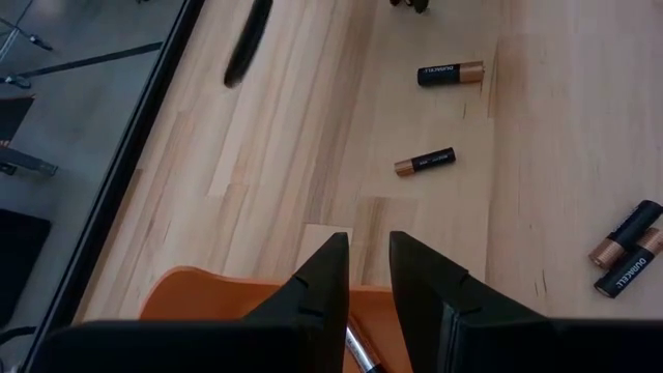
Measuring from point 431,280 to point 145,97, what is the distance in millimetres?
450

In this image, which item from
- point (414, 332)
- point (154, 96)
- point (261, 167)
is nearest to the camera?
point (414, 332)

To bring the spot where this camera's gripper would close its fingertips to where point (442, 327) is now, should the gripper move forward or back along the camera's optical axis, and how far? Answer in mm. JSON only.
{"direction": "back", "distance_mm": 45}

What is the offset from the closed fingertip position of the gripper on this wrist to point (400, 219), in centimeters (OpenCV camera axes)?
(3.8, 0.2, 13.2)

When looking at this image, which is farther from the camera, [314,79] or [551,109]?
[314,79]

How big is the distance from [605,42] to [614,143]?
0.254ft

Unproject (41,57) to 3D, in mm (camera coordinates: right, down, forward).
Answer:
(-2708, -1226, 3080)

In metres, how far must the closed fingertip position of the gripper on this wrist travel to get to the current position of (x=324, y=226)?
0.156

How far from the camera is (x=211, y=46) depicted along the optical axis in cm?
42.7

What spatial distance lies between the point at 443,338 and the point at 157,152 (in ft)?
1.325

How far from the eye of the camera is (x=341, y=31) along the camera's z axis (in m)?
0.338

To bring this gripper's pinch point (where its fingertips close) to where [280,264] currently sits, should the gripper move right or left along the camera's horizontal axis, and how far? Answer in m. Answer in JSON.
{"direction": "left", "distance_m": 0.053}

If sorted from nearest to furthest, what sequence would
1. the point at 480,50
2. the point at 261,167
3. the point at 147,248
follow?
the point at 480,50
the point at 261,167
the point at 147,248

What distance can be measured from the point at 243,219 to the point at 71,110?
288.4 cm

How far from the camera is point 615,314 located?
0.570 feet

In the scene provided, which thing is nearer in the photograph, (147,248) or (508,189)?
(508,189)

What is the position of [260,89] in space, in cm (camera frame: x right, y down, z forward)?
(-7.8, -10.6, 35.7)

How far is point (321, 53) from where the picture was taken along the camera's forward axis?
33.9cm

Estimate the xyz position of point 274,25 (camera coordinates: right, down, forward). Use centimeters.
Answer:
(-7.0, -19.2, 38.9)

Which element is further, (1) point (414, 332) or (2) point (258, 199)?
(2) point (258, 199)

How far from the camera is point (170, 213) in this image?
13.53 inches

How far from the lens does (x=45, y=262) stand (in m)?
1.838

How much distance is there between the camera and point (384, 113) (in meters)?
0.280

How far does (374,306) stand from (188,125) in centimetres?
29.9

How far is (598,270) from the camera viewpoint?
0.183m

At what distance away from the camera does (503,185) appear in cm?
22.0

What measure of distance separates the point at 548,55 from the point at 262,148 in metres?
0.246
